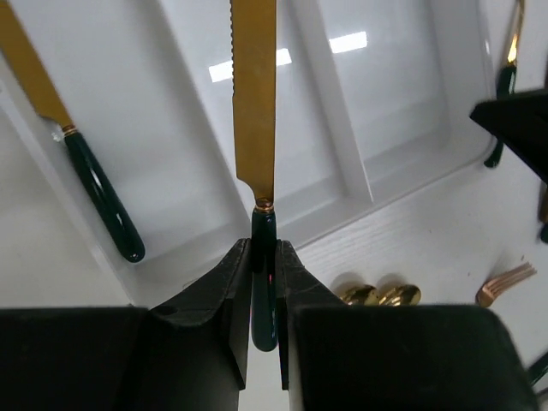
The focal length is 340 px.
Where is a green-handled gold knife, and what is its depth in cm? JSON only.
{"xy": [253, 17], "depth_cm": 10.3}
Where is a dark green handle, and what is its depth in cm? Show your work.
Location: (98, 186)
Opposite edges: (70, 134), (138, 260)
Size in pixels = √((138 − 70)² + (260 − 134)²) = 143 px
Real size ≈ 8.3 cm
Depth = focal length × real size ÷ size in pixels = 340 × 8.3 ÷ 143 = 19.7 cm
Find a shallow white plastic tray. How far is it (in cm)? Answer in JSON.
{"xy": [383, 79], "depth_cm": 23.9}
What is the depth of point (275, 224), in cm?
13.6
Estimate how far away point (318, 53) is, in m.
0.22
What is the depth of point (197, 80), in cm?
20.0
